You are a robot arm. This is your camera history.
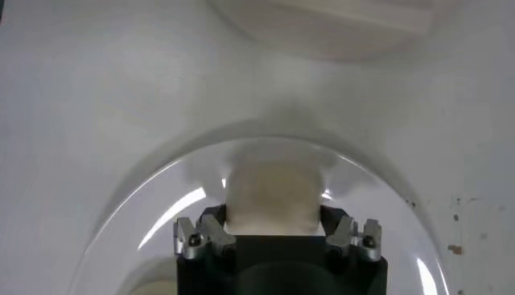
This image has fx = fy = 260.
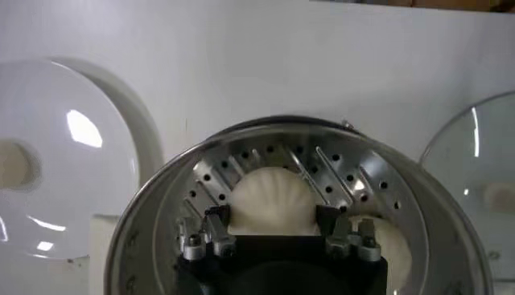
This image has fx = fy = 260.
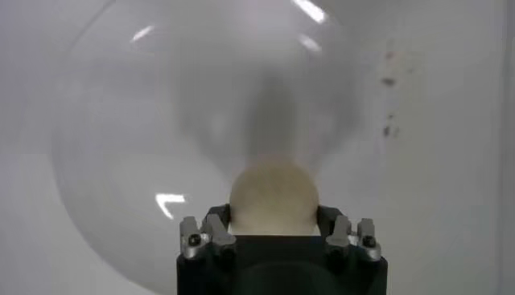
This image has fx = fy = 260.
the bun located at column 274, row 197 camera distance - 8.5 inches
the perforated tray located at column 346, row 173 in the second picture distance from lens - 10.0 inches
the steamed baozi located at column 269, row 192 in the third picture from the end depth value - 8.4 inches
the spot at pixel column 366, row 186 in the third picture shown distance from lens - 11.4 inches
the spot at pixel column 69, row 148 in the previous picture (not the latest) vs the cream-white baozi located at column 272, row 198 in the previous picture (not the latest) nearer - the cream-white baozi located at column 272, row 198 in the previous picture (not the latest)
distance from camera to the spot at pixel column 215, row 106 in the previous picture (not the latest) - 15.6 inches
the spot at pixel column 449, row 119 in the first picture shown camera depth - 10.2 inches
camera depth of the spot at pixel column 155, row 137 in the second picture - 16.2 inches
